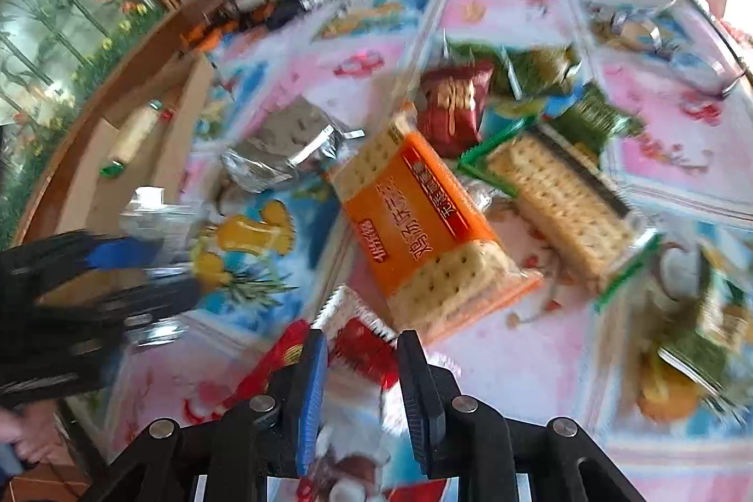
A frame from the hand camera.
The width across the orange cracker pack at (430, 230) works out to 6 cm.
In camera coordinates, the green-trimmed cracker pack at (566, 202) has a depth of 14 cm.
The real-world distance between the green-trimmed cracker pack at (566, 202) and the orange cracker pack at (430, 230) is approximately 7 cm.
